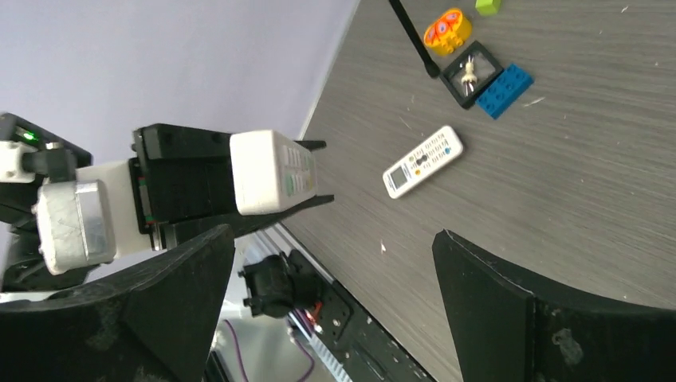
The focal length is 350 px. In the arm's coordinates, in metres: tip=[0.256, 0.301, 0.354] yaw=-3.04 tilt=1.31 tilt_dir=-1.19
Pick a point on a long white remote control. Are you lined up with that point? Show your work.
Long white remote control: pixel (435, 153)
Going straight down, the gripper lands at: (556, 274)
Offset right in the picture ≈ -0.116 m
Offset up in the picture ≈ 0.173 m
Picture right, in the arm's axes = (cos(yaw), sin(yaw)) = (cos(-3.04), sin(-3.04)) = (-0.995, -0.101)
Picture up, in the arm's axes = (-sin(yaw), cos(yaw)) = (0.101, -0.995)
Move = offset right × picture right + offset up × picture up = -0.116 × (-0.995, -0.101) + 0.173 × (0.101, -0.995) = (0.133, -0.160) m
Target = tip + move = (0.256, 0.301) + (0.133, -0.160) = (0.389, 0.141) m
Distance to move = √(0.133² + (-0.160)²) = 0.208 m
Lined up (within 0.02 m)? 0.208 ≥ 0.02, so no
